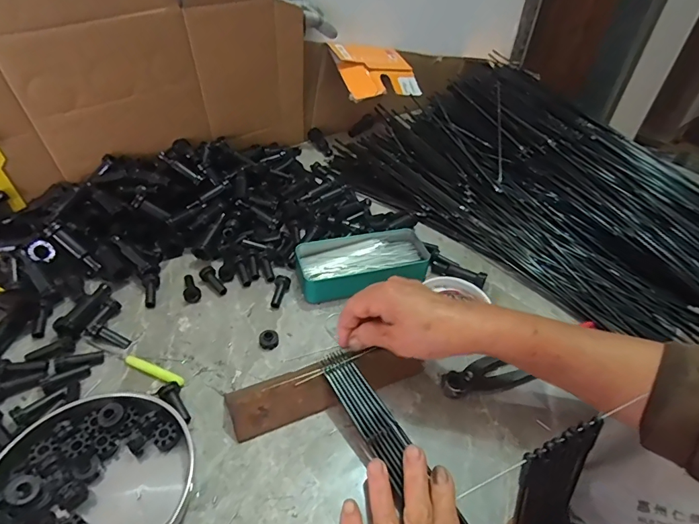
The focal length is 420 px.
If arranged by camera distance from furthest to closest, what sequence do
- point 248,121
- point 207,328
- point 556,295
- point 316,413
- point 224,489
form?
point 248,121 → point 556,295 → point 207,328 → point 316,413 → point 224,489

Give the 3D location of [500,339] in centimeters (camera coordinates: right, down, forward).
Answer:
(12.4, 6.3, 34.0)

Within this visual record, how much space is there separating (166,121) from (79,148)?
113mm

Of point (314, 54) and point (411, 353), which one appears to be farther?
point (314, 54)

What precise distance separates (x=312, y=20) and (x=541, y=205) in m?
0.428

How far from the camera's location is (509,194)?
0.610 meters

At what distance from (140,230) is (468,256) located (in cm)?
41.9

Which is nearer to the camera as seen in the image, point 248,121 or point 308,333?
point 308,333

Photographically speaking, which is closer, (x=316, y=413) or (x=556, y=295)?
(x=316, y=413)

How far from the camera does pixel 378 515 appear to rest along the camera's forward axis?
0.306 meters

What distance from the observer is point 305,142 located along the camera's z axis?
0.767 metres

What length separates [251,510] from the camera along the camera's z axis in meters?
0.323

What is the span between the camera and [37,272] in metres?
0.464

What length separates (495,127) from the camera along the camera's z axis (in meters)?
0.680

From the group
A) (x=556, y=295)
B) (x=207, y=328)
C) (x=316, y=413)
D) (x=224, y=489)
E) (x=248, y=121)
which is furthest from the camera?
(x=248, y=121)

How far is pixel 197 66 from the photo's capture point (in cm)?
58.8

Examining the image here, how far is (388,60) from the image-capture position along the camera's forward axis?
0.766 meters

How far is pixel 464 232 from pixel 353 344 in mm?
265

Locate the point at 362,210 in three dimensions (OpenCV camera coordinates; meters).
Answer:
(0.020, -0.073, 0.600)

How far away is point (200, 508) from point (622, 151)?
0.728m

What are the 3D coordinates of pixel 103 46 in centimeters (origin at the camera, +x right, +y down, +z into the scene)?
(-28.7, -25.3, 50.8)

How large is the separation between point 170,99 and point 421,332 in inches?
18.98

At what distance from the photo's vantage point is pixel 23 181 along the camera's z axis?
0.544 m
